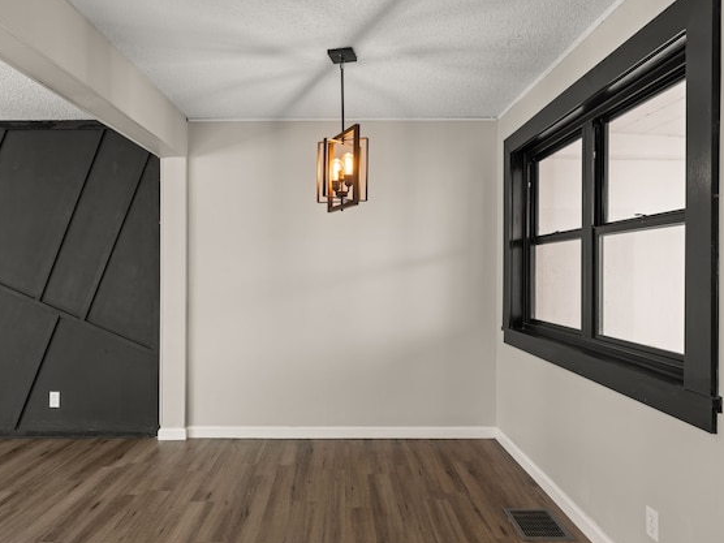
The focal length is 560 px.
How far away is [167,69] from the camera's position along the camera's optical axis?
11.5 feet

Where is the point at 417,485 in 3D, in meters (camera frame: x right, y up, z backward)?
(0.35, -1.36, -3.60)

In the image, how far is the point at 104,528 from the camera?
2.96 meters

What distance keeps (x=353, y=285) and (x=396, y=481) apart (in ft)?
5.24

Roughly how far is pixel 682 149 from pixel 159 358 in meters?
3.90

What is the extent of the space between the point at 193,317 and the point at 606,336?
3.10 meters

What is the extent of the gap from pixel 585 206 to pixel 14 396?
450 centimetres

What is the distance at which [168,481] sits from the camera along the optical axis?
3626 millimetres

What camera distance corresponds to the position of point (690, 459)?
2.12 metres

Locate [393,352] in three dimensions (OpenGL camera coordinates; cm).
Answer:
(26, -66, -463)

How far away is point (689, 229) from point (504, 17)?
1431mm

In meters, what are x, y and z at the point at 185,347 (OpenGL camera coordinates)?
(-1.44, -0.62, -4.56)

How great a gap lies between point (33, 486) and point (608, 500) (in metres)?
3.38

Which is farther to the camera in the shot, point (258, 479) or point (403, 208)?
point (403, 208)

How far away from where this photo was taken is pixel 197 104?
166 inches

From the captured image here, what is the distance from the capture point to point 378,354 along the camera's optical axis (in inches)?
182

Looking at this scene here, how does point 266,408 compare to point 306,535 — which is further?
point 266,408

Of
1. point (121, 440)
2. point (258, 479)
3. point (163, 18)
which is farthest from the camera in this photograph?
point (121, 440)

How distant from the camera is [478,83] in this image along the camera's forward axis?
3.83 metres

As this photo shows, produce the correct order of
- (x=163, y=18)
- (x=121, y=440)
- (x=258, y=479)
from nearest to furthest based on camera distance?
(x=163, y=18), (x=258, y=479), (x=121, y=440)

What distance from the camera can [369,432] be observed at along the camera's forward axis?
4.61 metres

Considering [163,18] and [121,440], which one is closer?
[163,18]

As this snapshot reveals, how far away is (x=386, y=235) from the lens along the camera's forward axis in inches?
182
